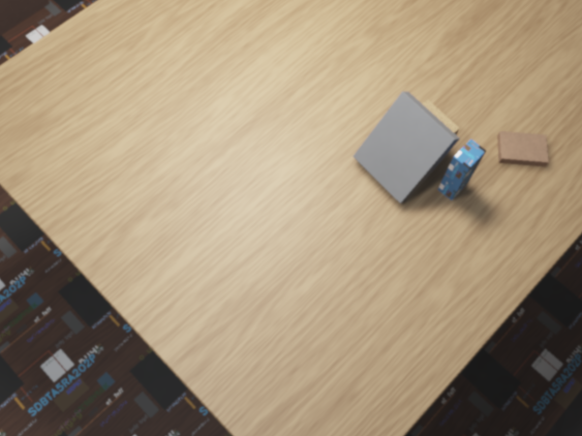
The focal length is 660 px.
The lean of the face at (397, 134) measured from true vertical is 42 deg.
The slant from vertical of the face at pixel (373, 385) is 90 deg.
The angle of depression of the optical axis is 66 deg.
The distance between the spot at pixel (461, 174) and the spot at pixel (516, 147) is 18.4 cm.
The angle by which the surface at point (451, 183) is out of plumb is 0 deg.
